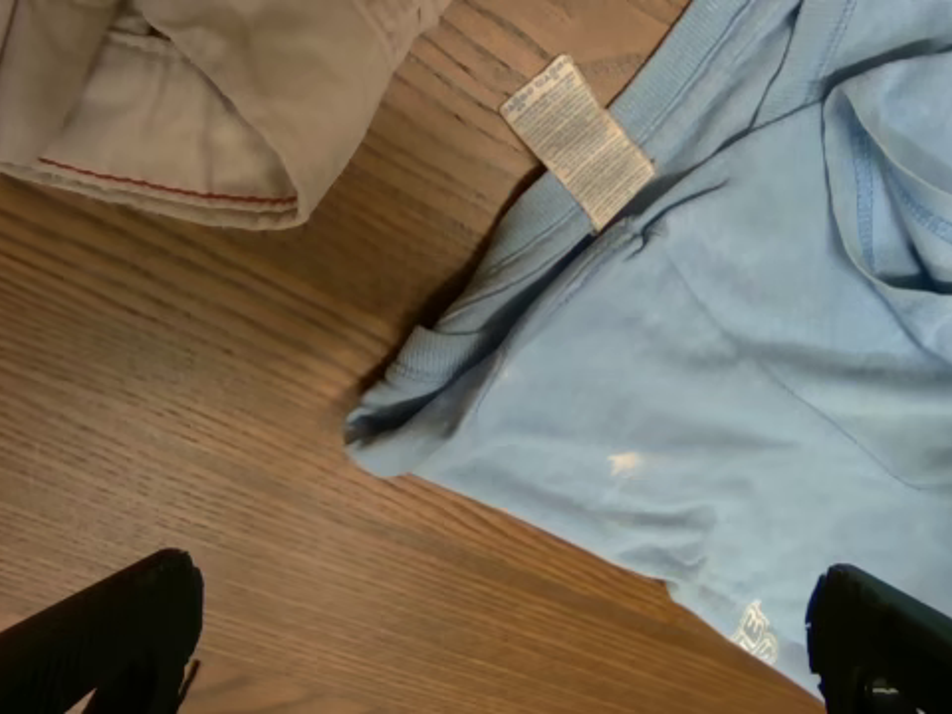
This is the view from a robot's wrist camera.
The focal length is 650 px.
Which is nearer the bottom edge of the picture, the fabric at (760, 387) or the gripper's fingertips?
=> the gripper's fingertips
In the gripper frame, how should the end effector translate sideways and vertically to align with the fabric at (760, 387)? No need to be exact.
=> 10 centimetres right; 5 centimetres down
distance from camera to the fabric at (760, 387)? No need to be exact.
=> about 25 centimetres
